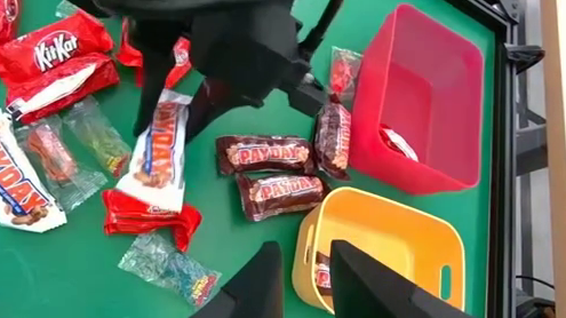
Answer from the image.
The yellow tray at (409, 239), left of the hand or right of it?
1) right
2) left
1)
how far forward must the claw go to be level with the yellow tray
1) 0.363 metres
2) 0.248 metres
2)
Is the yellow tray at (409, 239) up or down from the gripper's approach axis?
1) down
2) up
1)
